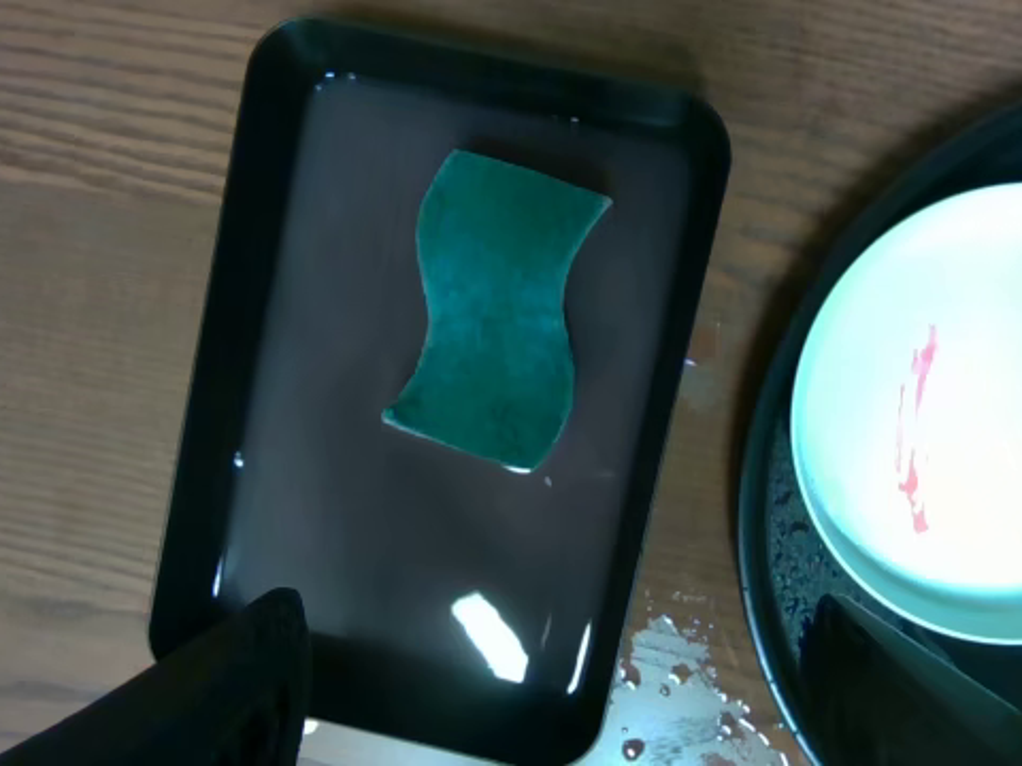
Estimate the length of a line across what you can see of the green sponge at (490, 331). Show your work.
Physical size ≈ 11.2 cm
Edge pixels: (467, 451), (522, 169)
Apparent size = √((522 − 467)² + (451 − 169)²) = 287 px
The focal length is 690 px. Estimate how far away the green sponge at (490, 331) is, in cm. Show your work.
Depth = focal length × physical size ÷ apparent size = 690 × 11.2 ÷ 287 = 26.9 cm
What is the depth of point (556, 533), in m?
0.31
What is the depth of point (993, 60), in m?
0.29
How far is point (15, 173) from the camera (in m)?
0.31
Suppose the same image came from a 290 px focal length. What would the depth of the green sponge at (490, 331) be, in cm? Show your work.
Depth = focal length × physical size ÷ apparent size = 290 × 11.2 ÷ 287 = 11.3 cm
